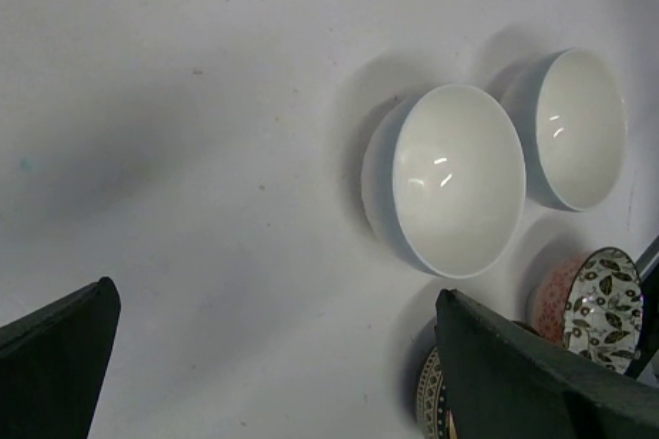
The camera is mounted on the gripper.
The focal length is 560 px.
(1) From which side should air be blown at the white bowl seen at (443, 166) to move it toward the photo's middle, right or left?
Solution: Right
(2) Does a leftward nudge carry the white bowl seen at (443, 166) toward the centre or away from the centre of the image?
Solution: Toward the centre
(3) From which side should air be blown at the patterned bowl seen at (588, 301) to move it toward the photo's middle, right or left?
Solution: Right
